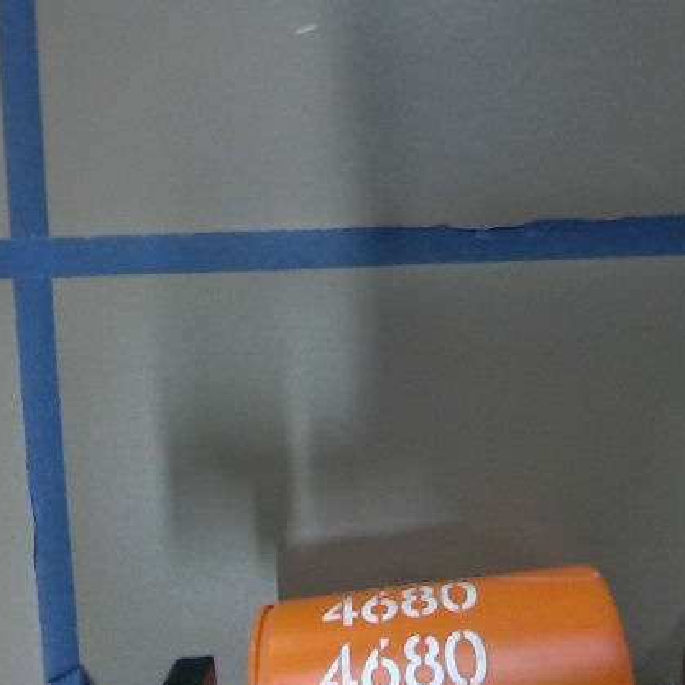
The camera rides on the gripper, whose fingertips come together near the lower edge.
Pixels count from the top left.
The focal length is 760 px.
Estimate the distance between the fingertips and the orange cylinder. In m, please.

0.017

